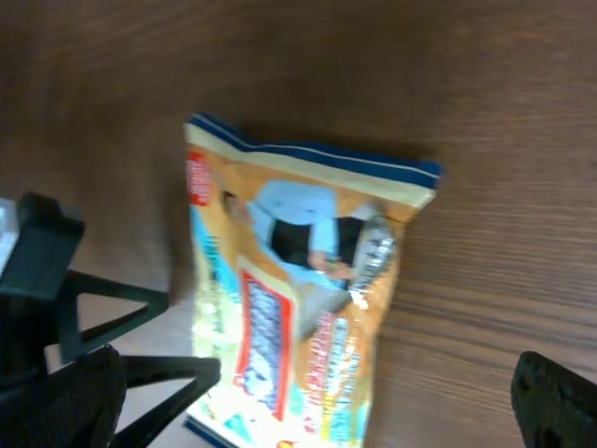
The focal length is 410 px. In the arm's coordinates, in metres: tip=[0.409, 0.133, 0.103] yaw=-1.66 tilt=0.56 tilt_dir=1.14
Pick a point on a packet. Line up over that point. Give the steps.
Packet: pixel (305, 207)
Going straight down, the gripper lands at: (439, 248)
Error right in the picture ≈ -0.052 m
Error up in the picture ≈ 0.019 m
Picture right, in the arm's axes = (cos(yaw), sin(yaw)) = (cos(-1.66), sin(-1.66)) = (-0.089, -0.996)
Picture up, in the arm's axes = (-sin(yaw), cos(yaw)) = (0.996, -0.089)
Move = error right × picture right + error up × picture up = -0.052 × (-0.089, -0.996) + 0.019 × (0.996, -0.089) = (0.024, 0.050) m
Goal = tip + move = (0.409, 0.133) + (0.024, 0.050) = (0.433, 0.183) m
Length of the move = √(0.024² + 0.050²) = 0.055 m
Lined up to begin with (within 0.02 m)? 0.055 ≥ 0.02, so no
